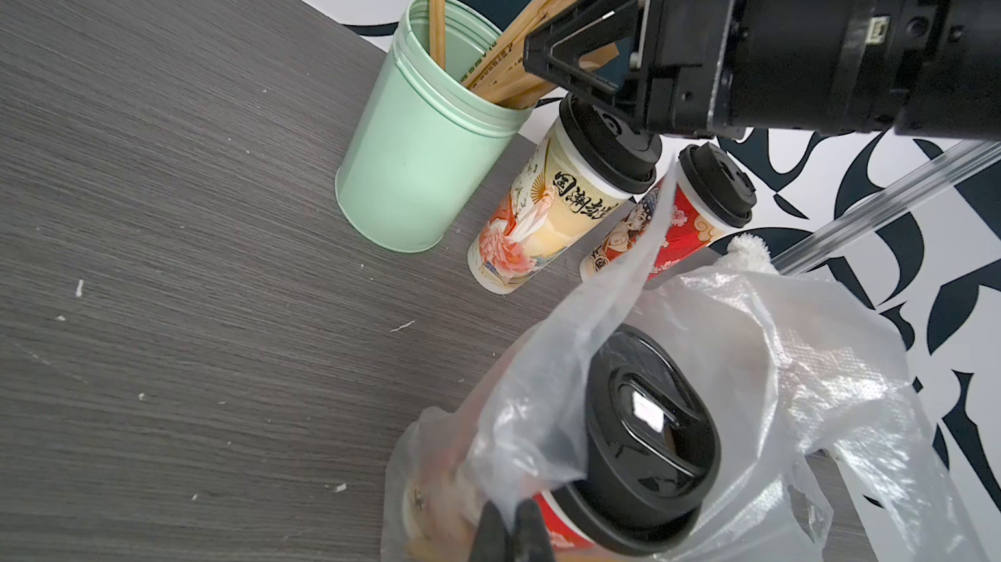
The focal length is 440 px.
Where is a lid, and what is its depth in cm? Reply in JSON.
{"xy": [714, 174], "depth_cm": 38.1}
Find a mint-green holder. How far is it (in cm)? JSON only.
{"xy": [432, 136], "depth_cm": 28.5}
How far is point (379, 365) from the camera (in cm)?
31.2
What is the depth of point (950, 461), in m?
0.600
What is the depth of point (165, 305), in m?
0.253
